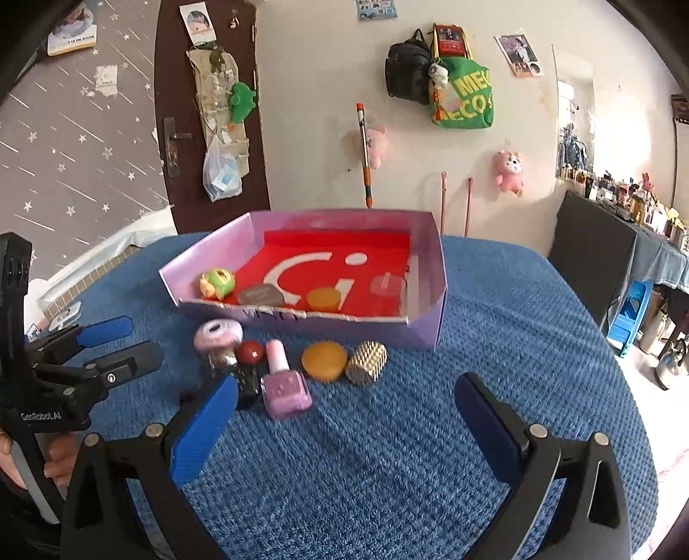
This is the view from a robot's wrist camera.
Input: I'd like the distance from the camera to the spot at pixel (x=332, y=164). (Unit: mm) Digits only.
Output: 1367
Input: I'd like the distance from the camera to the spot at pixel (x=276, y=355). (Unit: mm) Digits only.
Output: 219
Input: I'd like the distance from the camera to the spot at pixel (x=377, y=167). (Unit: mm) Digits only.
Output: 1233
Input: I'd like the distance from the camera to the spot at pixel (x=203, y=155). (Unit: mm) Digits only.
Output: 939
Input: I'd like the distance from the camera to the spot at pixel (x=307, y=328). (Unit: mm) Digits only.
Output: 245
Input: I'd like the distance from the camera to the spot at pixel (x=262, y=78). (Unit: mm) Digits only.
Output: 1112
